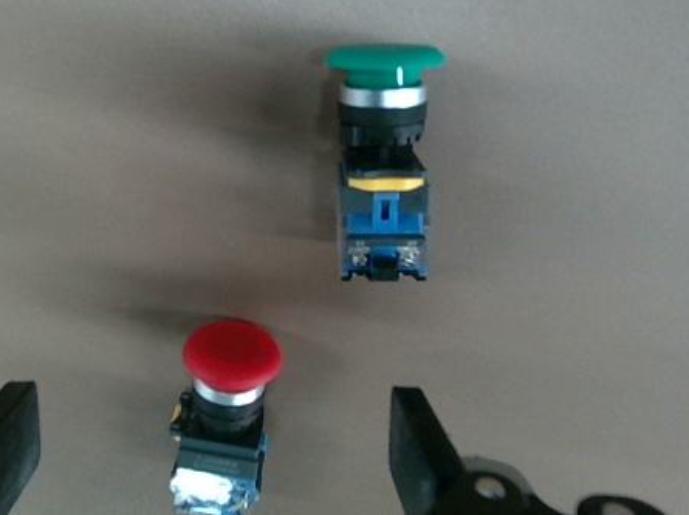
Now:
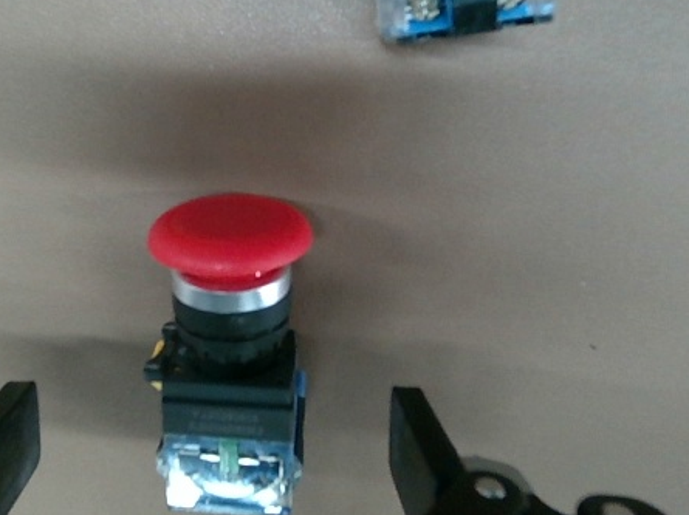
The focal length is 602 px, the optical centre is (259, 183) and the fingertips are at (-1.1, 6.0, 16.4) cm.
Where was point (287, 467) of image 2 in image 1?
[250, 494]
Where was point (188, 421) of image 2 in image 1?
[193, 461]
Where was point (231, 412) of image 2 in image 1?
[220, 459]
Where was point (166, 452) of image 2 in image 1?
[177, 478]
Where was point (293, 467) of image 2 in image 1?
[253, 494]
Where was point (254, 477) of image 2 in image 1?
[230, 498]
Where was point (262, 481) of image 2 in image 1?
[234, 501]
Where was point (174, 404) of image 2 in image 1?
[186, 451]
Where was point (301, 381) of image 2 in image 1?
[264, 441]
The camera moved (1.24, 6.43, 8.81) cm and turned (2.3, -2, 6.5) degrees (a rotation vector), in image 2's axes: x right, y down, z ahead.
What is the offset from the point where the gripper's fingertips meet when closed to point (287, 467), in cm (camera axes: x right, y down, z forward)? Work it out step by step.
In image 1: (250, 494)
Lens distortion: small
Corrected for the turn = (250, 494) rotated by (-2.3, 2, -6.5) degrees = (308, 523)
Shift in y = 523 - 467 = 56 px
Pixels from centre = 523 - 183 = 340 px
Depth = (focal length * move down - pixels from centre * move ahead) / shift = (602 * 6.43 - 340 * 8.81) / 56 = (3870.86 - 2995.4) / 56 = 875.46 / 56 = 15.6 cm
Right of the camera = (x - centre x) * depth / focal length = (287 - 259) * 15.6 / 602 = 0.7 cm
Down from the camera = (y - centre y) * depth / focal length = (467 - 183) * 15.6 / 602 = 7.4 cm
Offset = (right, down, depth) - fingertips = (0.7, 7.4, 15.6) - (-1.1, 6.0, 16.4) = (1.8, 1.4, -0.8) cm
Is that point where the fingertips would close? maybe
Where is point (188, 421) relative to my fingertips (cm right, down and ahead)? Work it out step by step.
In image 1: (193, 461)
Lens distortion: small
Corrected for the turn = (193, 461) rotated by (-2.3, 2, -6.5) degrees = (247, 495)
Shift in y = 495 - 421 = 74 px
Pixels from centre = 495 - 183 = 312 px
Depth = (focal length * move down - pixels from centre * move ahead) / shift = (602 * 6.43 - 312 * 8.81) / 74 = (3870.86 - 2748.72) / 74 = 1122.14 / 74 = 15.2 cm
Right of the camera = (x - centre x) * depth / focal length = (188 - 259) * 15.2 / 602 = -1.8 cm
Down from the camera = (y - centre y) * depth / focal length = (421 - 183) * 15.2 / 602 = 6.0 cm
Offset = (right, down, depth) - fingertips = (-1.8, 6.0, 15.2) - (-1.1, 6.0, 16.4) = (-0.7, 0.0, -1.2) cm
Is that point where the fingertips would close? yes
